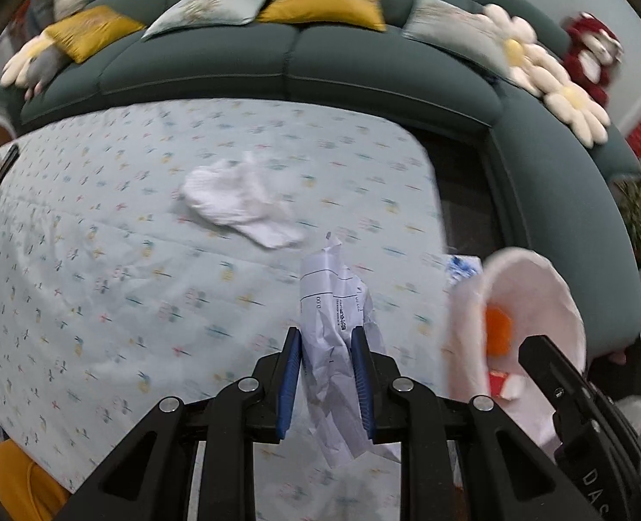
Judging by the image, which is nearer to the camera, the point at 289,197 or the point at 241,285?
the point at 241,285

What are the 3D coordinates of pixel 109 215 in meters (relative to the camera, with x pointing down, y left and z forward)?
(-0.056, 0.257, 0.247)

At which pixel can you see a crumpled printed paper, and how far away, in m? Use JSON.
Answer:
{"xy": [339, 330], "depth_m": 0.115}

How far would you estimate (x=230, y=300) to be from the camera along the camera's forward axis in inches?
9.04

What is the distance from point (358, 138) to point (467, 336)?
0.283 m

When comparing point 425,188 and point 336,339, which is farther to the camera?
point 425,188

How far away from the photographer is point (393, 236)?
0.910 feet

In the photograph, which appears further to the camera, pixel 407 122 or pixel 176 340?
pixel 407 122

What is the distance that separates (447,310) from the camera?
0.818 ft

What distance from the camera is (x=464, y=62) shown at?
65.2 cm

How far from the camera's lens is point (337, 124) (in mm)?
346

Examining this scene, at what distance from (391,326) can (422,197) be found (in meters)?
0.167

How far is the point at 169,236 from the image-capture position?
247 millimetres

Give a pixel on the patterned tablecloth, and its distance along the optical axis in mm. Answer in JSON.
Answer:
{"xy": [107, 242], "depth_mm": 233}

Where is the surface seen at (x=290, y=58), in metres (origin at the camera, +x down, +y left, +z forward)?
(-0.570, 0.087, 0.592)

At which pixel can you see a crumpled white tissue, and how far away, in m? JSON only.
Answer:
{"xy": [242, 199], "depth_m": 0.264}

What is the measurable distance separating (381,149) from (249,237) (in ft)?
0.700

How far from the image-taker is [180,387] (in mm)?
190

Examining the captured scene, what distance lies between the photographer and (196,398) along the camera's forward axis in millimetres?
189

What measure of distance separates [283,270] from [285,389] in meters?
0.173

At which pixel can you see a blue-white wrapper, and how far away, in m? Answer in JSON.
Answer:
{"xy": [462, 267], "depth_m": 0.550}
